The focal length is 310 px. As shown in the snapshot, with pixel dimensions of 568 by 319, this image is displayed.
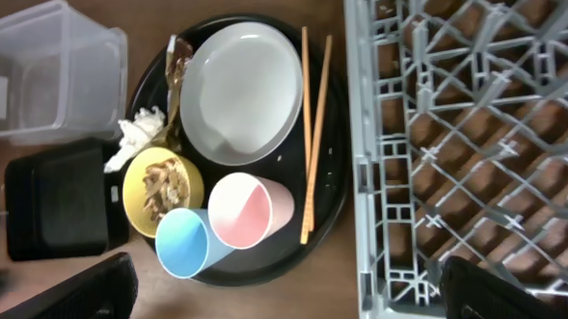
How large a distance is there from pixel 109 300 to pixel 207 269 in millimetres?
373

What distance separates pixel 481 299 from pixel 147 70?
510mm

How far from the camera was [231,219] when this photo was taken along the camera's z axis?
1.148 feet

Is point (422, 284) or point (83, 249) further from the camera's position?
point (83, 249)

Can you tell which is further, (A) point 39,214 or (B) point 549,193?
(A) point 39,214

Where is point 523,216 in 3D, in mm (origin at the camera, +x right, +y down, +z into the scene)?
(222, 53, 289)

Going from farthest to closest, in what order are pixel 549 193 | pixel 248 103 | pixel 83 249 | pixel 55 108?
pixel 55 108
pixel 83 249
pixel 248 103
pixel 549 193

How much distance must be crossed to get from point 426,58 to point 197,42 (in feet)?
1.021

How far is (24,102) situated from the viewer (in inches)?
25.17

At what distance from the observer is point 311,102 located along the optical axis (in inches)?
14.88

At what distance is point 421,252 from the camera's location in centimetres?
32.3

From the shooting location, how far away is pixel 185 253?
38.2 centimetres

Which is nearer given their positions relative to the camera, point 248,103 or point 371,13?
point 371,13

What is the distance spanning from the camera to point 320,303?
0.373m

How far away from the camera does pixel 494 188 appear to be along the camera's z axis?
302 mm

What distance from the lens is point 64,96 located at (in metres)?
0.427

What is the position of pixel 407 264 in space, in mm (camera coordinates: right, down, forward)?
(131, 111, 331)

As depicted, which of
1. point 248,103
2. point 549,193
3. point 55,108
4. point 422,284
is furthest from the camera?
point 55,108

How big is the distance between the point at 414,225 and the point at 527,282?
4.26 inches

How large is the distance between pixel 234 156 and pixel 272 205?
0.130m

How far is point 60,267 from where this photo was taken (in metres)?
0.566

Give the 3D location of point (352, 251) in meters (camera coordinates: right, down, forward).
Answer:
(0.079, 0.105, 0.361)

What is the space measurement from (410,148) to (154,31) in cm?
43.8
